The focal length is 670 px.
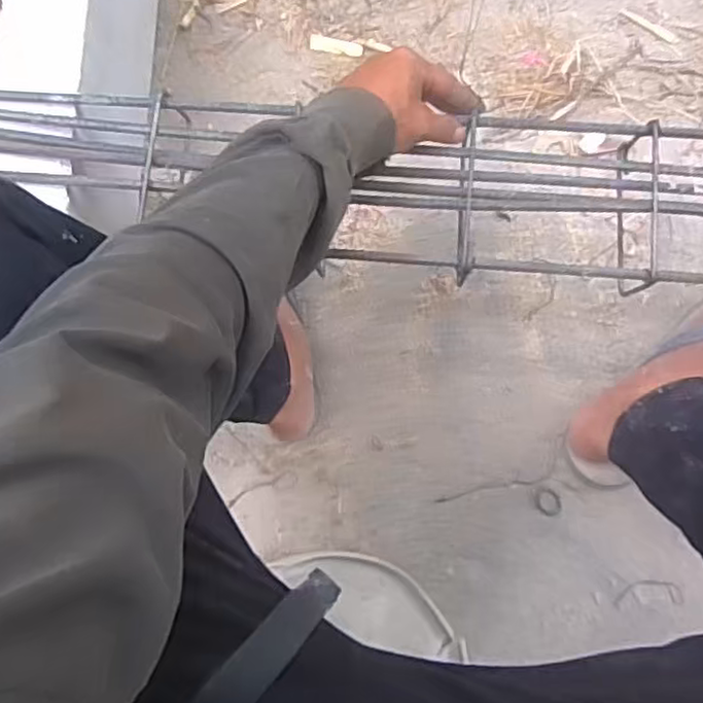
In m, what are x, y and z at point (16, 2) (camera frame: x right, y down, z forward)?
(-0.287, -0.302, 0.557)

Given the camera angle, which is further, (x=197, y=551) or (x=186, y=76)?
(x=186, y=76)

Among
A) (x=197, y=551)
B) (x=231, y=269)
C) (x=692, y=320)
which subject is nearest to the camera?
(x=231, y=269)

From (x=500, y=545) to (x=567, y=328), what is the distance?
0.810 feet

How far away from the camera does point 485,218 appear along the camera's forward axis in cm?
74.6

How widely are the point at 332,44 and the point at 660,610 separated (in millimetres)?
720

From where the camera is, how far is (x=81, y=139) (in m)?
0.57

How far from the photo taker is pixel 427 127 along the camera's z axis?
0.51 m

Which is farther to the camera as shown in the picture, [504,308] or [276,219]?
[504,308]

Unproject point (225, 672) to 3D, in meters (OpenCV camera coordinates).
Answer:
(-0.061, 0.154, 0.354)

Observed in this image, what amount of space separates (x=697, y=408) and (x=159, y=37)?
0.70 m

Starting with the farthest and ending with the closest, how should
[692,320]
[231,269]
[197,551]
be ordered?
1. [692,320]
2. [197,551]
3. [231,269]

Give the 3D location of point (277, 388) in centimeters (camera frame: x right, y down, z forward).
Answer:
(-6.8, 3.0, 63.9)

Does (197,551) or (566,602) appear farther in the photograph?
(566,602)

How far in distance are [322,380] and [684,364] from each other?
0.38 metres

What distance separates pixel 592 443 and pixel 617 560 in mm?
141

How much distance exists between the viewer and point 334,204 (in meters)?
0.44

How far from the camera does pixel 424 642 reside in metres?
0.72

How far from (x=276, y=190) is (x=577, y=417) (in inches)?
18.33

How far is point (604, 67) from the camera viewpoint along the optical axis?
29.15 inches

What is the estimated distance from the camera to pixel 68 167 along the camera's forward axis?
1.860ft

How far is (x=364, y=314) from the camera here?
758 mm

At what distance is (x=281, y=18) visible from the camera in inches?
29.83
